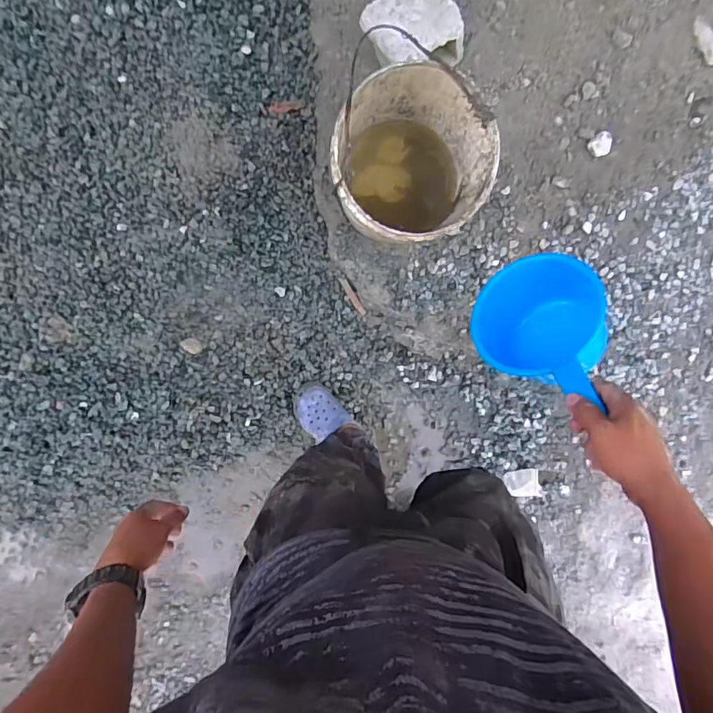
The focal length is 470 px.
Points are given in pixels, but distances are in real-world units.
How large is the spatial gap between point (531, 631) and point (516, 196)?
111.6 centimetres

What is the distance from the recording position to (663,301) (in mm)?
1262

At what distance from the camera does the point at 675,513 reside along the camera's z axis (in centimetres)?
43.2

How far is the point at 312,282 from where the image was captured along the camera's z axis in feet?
4.162

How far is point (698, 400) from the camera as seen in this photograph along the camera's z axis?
129.9cm

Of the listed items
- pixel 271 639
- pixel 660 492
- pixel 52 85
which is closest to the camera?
pixel 271 639

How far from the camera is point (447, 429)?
1377 mm

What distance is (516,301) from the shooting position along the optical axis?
651 millimetres

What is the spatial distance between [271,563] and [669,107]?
4.421 ft

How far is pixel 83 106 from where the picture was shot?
1.127 m

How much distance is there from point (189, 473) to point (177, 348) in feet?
1.215

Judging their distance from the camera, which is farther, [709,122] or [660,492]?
[709,122]

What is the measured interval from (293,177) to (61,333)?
0.678 m

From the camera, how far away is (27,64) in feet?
3.632

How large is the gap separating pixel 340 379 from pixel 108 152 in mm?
808

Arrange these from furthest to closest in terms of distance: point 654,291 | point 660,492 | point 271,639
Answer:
point 654,291 > point 660,492 > point 271,639

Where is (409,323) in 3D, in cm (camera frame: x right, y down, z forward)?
(14.3, -8.8, 127.7)

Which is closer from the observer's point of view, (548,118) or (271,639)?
(271,639)

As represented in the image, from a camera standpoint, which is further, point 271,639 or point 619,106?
point 619,106

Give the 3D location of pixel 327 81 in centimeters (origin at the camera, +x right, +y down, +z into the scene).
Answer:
(-7.4, -69.9, 120.6)

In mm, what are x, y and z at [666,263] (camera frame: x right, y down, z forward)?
(807, -241, 1236)

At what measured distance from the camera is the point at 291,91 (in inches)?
46.86

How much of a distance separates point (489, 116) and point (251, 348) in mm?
758
